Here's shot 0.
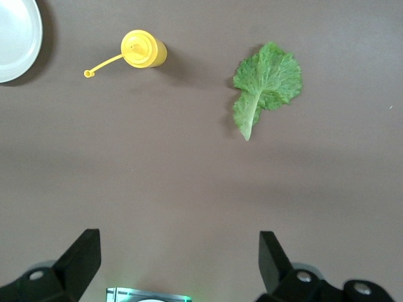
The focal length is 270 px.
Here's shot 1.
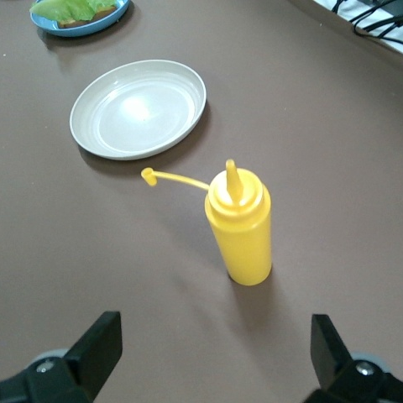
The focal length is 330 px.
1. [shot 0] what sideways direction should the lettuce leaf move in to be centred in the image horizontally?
left
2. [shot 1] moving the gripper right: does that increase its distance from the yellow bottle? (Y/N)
N
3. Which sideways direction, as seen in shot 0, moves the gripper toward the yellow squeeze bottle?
left
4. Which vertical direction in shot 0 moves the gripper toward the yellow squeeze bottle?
up
